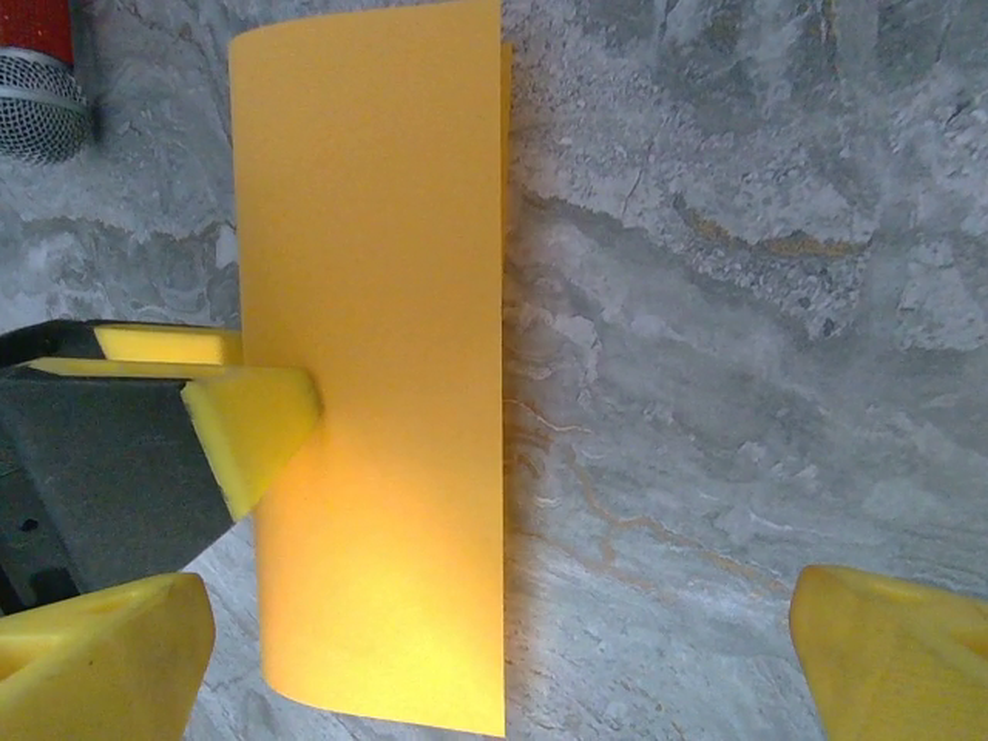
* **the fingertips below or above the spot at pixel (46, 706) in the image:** above
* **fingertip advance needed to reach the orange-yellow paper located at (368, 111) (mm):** 98
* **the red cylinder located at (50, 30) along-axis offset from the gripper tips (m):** 0.254
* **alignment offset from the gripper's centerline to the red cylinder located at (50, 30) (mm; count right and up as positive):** (-209, 97)
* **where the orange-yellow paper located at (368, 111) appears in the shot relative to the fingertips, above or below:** above
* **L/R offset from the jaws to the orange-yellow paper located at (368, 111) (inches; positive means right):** -1.3
